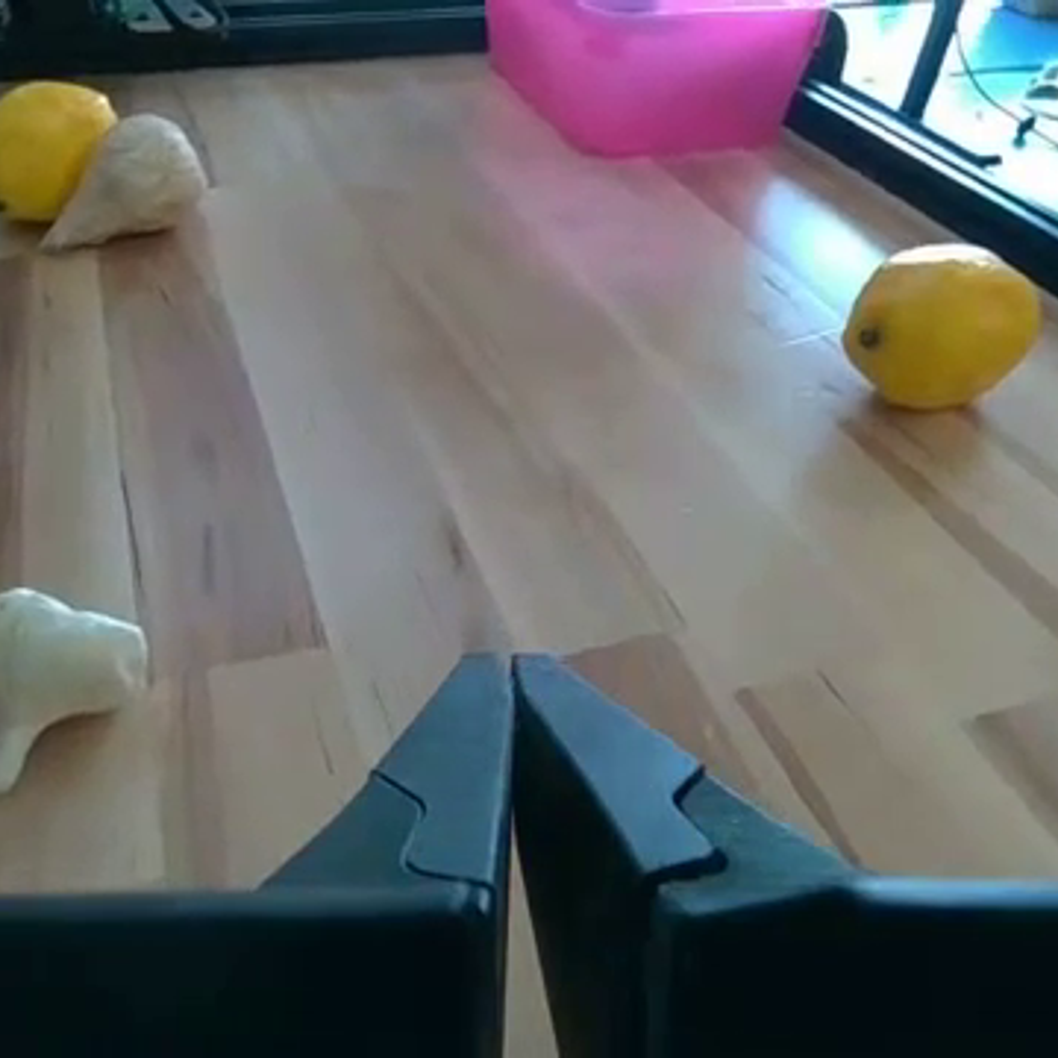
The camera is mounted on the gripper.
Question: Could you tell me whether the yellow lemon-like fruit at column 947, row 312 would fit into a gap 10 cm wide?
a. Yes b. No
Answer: a.

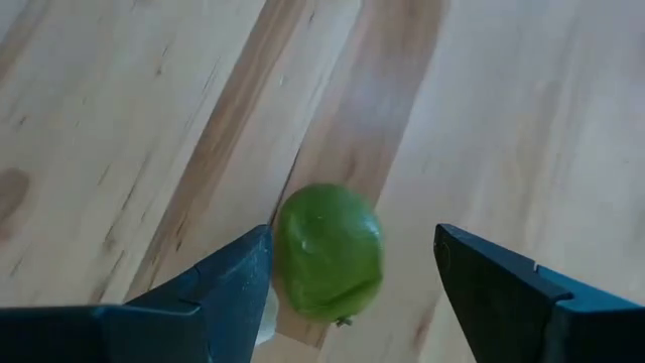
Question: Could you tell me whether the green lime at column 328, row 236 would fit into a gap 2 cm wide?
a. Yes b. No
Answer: b.

